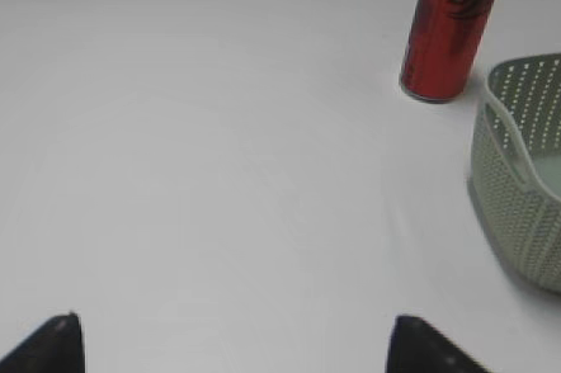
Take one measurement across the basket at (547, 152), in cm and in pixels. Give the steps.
Physical size ≈ 16.4 cm
Opposite edges: (548, 55), (548, 288)
Size in the image = 288 − 55 = 233 px
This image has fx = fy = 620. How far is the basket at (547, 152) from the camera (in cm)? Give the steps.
Depth = focal length × physical size / size in the image = 620 × 16.4 / 233 = 43.6 cm
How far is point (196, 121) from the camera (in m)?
0.533
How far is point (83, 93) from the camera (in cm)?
56.1
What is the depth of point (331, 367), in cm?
37.6
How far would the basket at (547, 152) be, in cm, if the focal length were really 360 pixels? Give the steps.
Depth = focal length × physical size / size in the image = 360 × 16.4 / 233 = 25.3 cm
